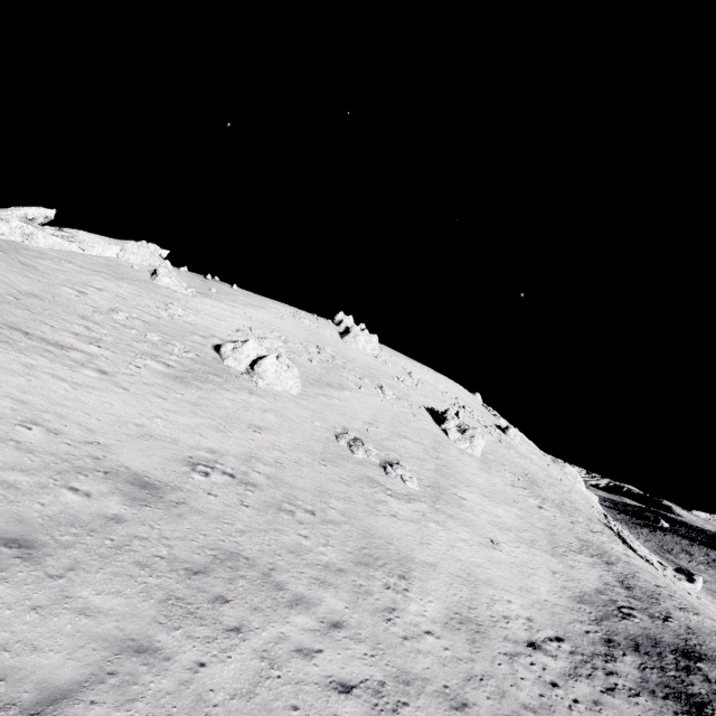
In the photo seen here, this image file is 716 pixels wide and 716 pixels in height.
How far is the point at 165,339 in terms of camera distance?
2766 cm

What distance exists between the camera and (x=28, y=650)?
24.0ft

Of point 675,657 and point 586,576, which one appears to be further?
point 586,576

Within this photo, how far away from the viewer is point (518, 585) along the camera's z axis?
20016 mm

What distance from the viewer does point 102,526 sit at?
35.3 ft

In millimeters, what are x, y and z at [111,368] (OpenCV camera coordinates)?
(-13878, 598, 20141)

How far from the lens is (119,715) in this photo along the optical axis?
22.9ft

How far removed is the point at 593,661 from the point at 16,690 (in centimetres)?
2074

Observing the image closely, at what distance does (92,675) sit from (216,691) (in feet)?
8.55

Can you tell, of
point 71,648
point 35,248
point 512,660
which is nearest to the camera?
point 71,648

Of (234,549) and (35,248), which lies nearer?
(234,549)

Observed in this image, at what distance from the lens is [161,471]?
1433 centimetres

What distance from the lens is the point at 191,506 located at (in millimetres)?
13367

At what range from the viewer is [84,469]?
1253 cm

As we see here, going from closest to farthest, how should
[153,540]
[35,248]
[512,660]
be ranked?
1. [153,540]
2. [512,660]
3. [35,248]

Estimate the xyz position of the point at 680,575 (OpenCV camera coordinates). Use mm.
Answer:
(41754, 28149, 46312)

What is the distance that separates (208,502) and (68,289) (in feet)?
80.3

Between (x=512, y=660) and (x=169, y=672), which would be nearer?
(x=169, y=672)

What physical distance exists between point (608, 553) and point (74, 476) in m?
38.7

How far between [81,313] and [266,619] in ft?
80.4

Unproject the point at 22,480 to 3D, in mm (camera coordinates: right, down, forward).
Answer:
(-10208, 3732, 10906)

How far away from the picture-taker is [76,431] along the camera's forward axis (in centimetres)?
1416

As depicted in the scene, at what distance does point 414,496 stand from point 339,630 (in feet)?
43.6
